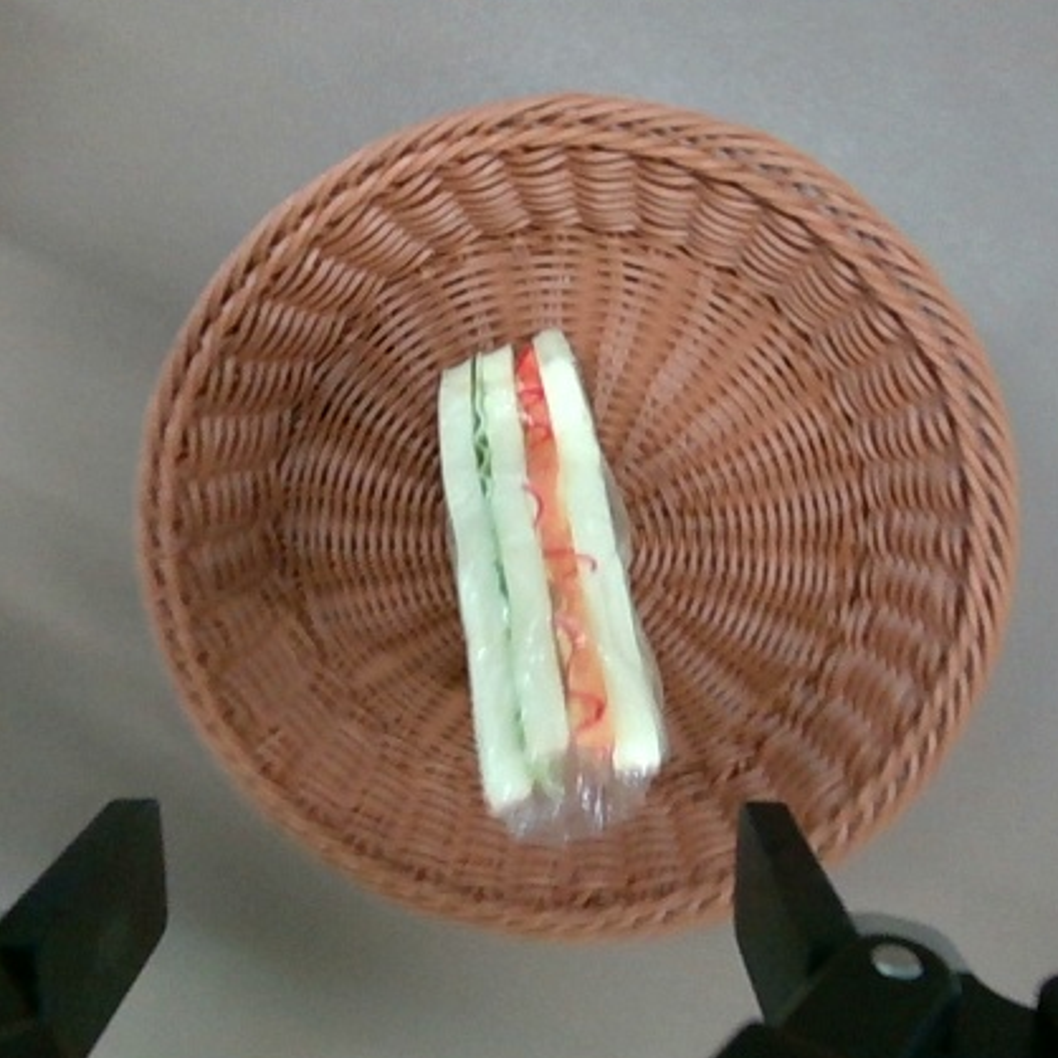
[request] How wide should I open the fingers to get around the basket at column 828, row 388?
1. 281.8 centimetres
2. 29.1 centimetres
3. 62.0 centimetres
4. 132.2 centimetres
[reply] 2
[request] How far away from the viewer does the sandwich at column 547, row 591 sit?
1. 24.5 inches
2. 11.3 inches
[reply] 2
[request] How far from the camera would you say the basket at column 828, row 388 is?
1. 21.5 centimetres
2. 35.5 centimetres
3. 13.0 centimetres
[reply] 2
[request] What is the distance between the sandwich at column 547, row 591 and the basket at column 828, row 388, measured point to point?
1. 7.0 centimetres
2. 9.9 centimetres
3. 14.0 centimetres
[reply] 3
